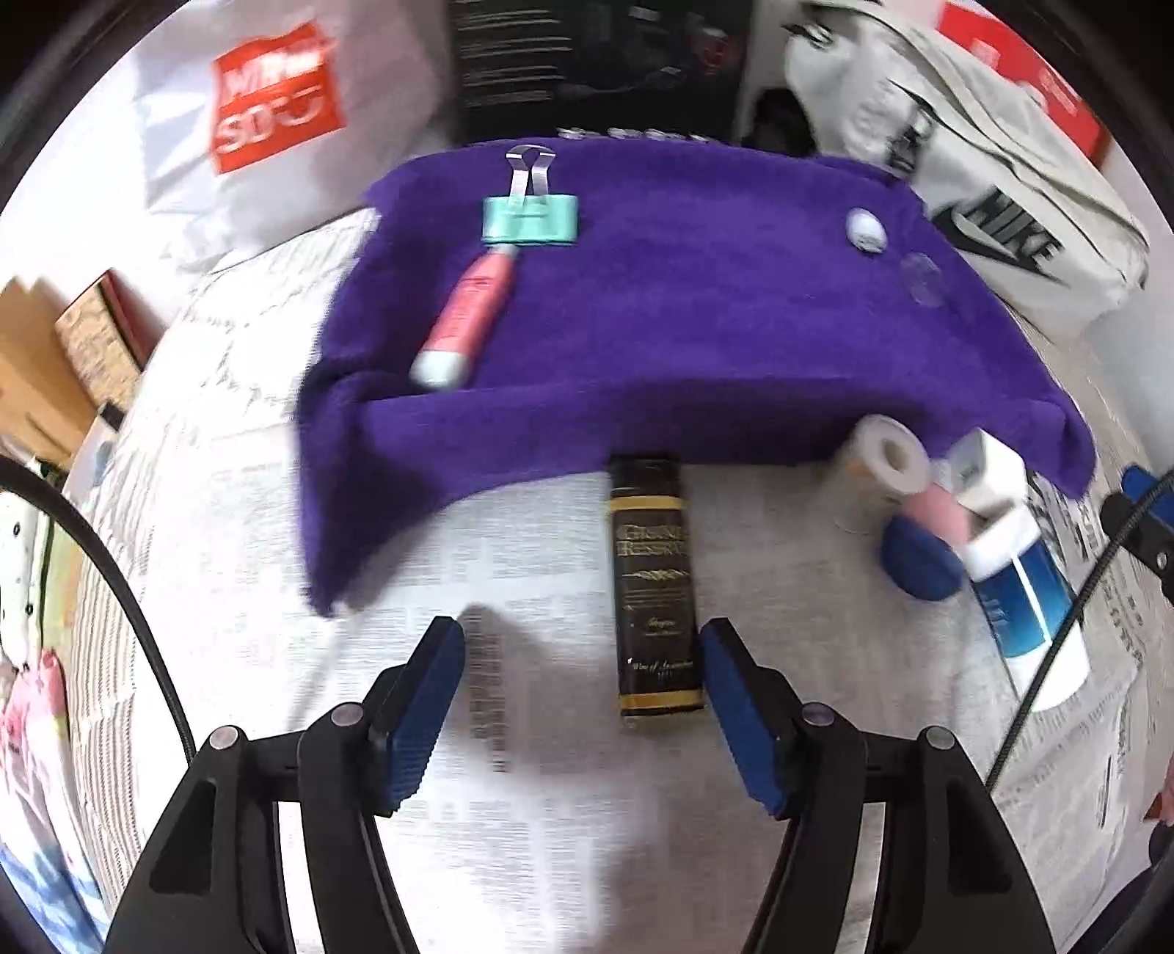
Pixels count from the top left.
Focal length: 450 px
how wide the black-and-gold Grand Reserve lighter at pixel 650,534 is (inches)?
That'd be about 0.8 in.
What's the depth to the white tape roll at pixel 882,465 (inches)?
Around 4.4 in.
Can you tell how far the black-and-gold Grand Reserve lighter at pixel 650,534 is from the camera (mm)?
It's roughly 125 mm from the lens.
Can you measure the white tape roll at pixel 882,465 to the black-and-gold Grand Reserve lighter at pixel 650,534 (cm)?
Approximately 7.4 cm.
